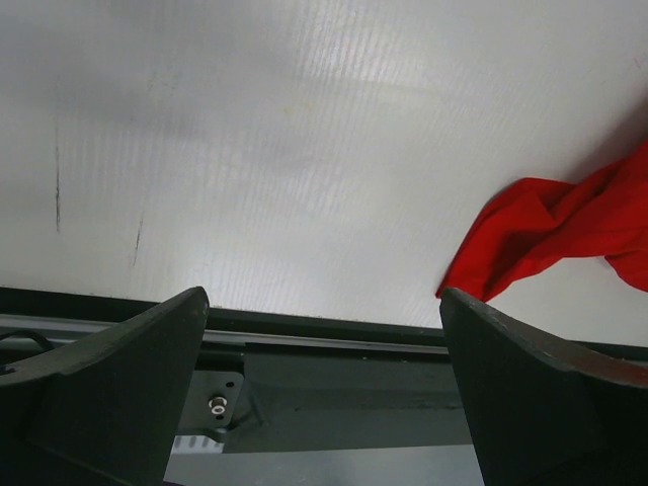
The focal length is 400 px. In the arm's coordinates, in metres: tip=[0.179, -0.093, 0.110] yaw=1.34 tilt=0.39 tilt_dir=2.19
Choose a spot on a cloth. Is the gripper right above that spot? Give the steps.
Cloth: at (543, 222)
Spot straight below the gripper: (279, 185)
Gap right in the image ≈ 0.173 m
Gap up in the image ≈ -0.037 m
Image right, in the arm's axes = (cos(yaw), sin(yaw)) = (cos(1.34), sin(1.34)) = (0.229, 0.973)
Image up, in the arm's axes = (-sin(yaw), cos(yaw)) = (-0.973, 0.229)
Move = gap right × image right + gap up × image up = 0.173 × (0.229, 0.973) + (-0.037) × (-0.973, 0.229) = (0.076, 0.160) m
Goal = tip + move = (0.179, -0.093) + (0.076, 0.160) = (0.255, 0.067) m
Distance to move = √(0.076² + 0.160²) = 0.177 m
Lined up (within 0.02 m)? 0.177 ≥ 0.02, so no
